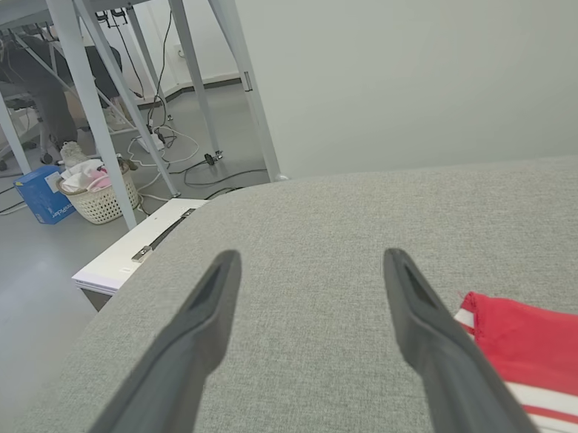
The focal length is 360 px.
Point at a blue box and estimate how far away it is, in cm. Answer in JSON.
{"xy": [49, 203], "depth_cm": 149.3}
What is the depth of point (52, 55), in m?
2.050
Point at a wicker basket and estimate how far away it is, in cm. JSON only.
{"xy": [95, 203], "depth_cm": 133.6}
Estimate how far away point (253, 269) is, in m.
0.334
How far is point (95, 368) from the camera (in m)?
0.289
